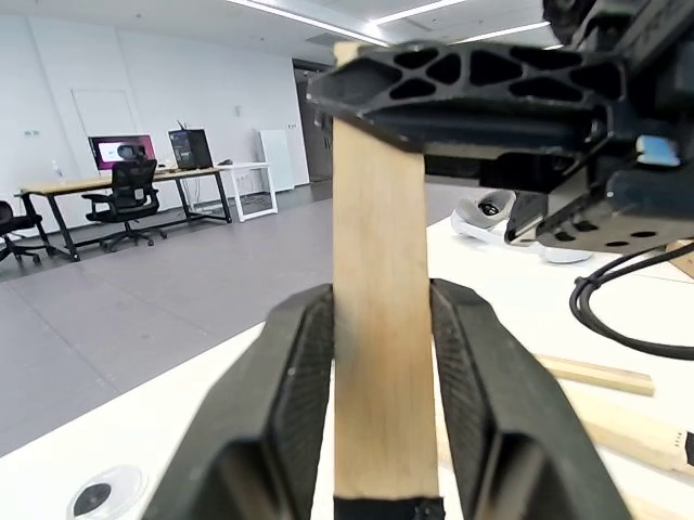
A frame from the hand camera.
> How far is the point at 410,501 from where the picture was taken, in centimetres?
~8.7 cm
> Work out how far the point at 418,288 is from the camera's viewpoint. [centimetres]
~9.3 cm
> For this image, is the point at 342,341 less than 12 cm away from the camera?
yep
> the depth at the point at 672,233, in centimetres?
~8.8 cm
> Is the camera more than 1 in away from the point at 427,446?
yep
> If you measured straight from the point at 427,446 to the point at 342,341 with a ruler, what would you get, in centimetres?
~3.6 cm
